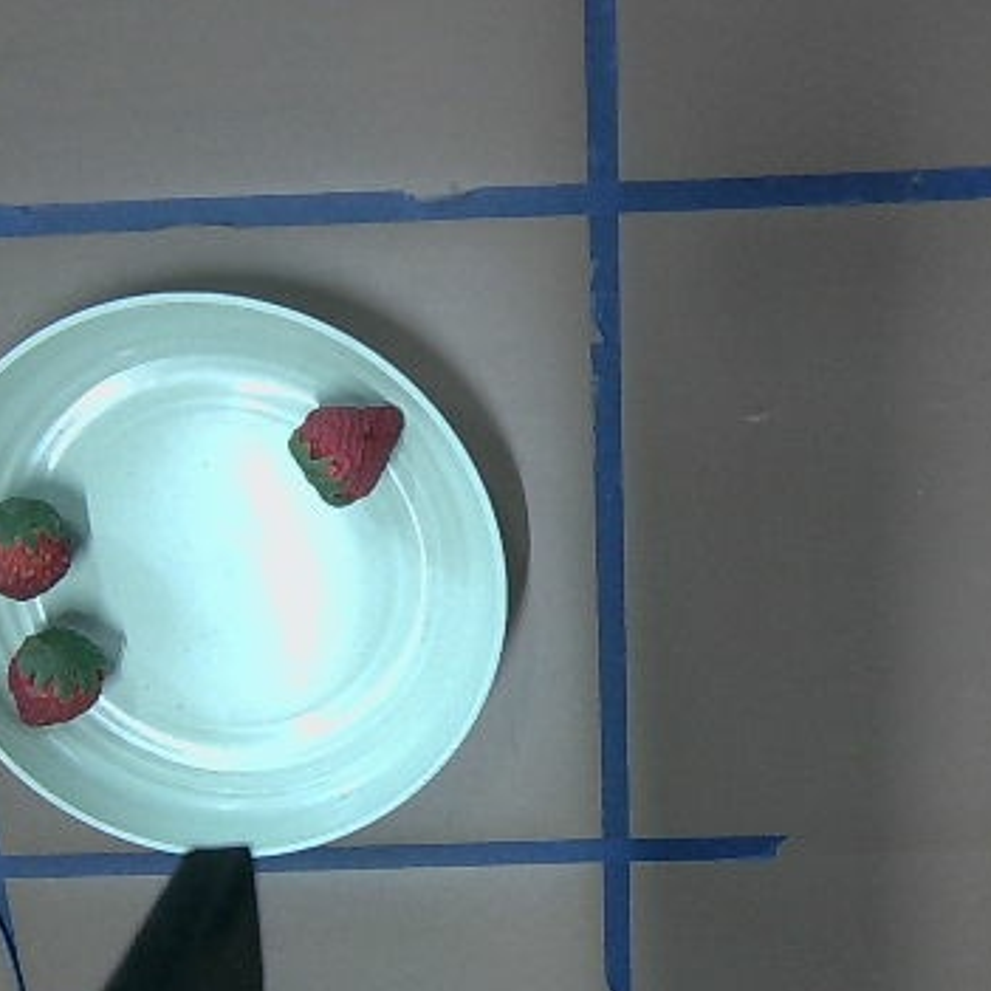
- fingers to the pale mint plate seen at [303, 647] how far
Report lengths in mm.
- Approximately 320 millimeters
